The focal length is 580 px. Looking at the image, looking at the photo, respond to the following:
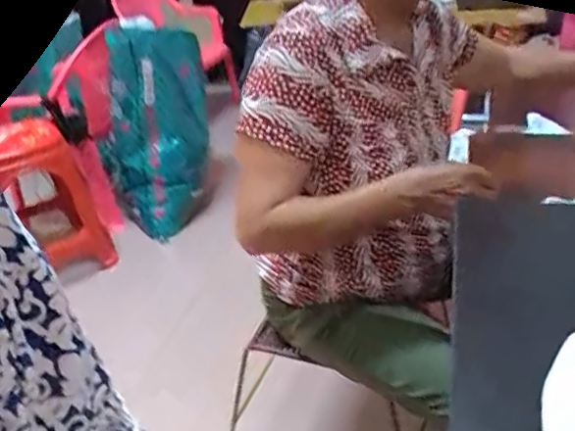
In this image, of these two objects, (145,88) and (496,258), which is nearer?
(496,258)

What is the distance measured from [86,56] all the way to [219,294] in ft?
2.793

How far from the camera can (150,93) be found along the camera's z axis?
162.6 centimetres

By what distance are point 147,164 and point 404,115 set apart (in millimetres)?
1045

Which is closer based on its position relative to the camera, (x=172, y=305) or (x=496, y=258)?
(x=496, y=258)

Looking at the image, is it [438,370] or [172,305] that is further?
[172,305]

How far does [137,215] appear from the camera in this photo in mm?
1776

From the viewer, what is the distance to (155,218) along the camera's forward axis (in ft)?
6.007

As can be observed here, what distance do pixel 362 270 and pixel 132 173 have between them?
1062 millimetres

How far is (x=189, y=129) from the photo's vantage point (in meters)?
1.778

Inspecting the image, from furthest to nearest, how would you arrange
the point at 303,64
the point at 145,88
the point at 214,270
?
the point at 214,270, the point at 145,88, the point at 303,64

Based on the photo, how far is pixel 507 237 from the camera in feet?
2.542

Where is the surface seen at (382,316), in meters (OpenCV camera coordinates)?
(0.133, 0.142, 0.814)

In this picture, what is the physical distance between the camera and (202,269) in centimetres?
198.3

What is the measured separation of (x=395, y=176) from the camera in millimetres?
752

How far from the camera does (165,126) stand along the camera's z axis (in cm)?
181.3

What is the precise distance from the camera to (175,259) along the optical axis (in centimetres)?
203.8

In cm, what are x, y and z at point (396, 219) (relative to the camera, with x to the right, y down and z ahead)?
(14.6, 0.6, 77.2)

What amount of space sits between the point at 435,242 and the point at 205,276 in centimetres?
127.3

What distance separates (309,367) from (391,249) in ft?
3.310

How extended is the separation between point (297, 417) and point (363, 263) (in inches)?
42.13

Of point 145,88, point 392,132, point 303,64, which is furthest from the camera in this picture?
point 145,88

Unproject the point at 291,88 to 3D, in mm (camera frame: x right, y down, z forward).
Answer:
(5, -156, 712)
